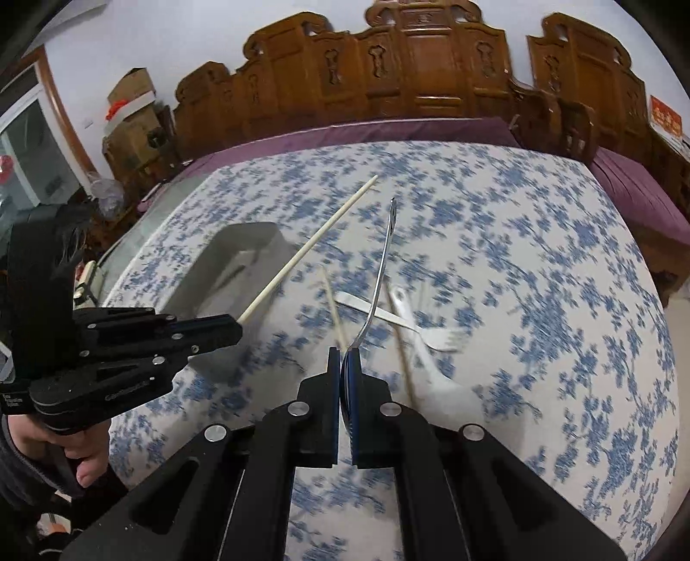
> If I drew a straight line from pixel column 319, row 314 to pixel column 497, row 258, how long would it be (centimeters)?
Roughly 22.2 cm
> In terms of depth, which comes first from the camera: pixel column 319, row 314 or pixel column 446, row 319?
Pixel column 446, row 319
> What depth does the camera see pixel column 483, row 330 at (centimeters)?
Roughly 23.3 cm
